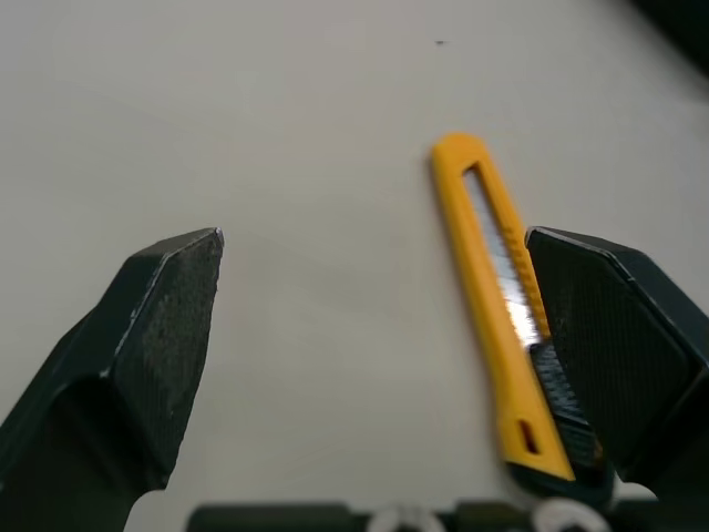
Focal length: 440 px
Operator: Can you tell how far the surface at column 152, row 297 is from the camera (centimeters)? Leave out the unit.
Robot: 6.4
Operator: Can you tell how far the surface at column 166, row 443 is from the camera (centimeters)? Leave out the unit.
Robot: 6.8
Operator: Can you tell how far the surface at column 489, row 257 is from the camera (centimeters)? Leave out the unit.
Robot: 16.4
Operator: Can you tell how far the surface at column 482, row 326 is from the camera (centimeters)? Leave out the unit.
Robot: 15.1
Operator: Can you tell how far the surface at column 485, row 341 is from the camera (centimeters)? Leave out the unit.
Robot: 14.9
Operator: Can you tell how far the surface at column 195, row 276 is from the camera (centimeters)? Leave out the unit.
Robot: 8.1
